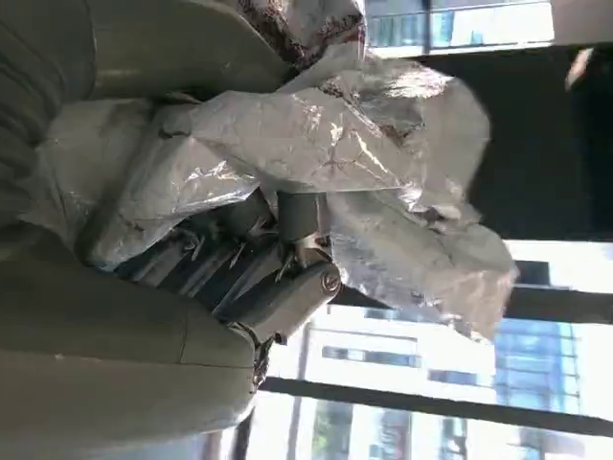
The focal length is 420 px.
Could you estimate how far the spot at pixel x=502, y=93 is from the camera? Answer in inches. Reply in plain English.
The spot at pixel x=502, y=93 is at a depth of 11.2 inches.

Find the depth of the spot at pixel x=560, y=226. Answer in inches. Reply in plain English.
The range from the camera to the spot at pixel x=560, y=226 is 9.7 inches.

depth from camera for the spot at pixel x=559, y=92
Answer in inches. Reply in plain English.
Looking through the camera, the spot at pixel x=559, y=92 is about 10.9 inches away.

For this image, is the spot at pixel x=556, y=240 less than 7 inches away from the camera?
No

how far away is the spot at pixel x=534, y=219 from the camera in this shot
Answer in inches. Reply in plain English.
From the viewpoint of this photo, the spot at pixel x=534, y=219 is 9.9 inches away.

Could you estimate how far the spot at pixel x=556, y=115 is from the camera? Answer in inches. Reply in plain English.
The spot at pixel x=556, y=115 sits 10.7 inches from the camera.

Next, the distance between the spot at pixel x=556, y=240 and the spot at pixel x=556, y=115. Answer in inches. Reply in plain English.
In the real scene, the spot at pixel x=556, y=240 and the spot at pixel x=556, y=115 are separated by 3.4 inches, point to point.

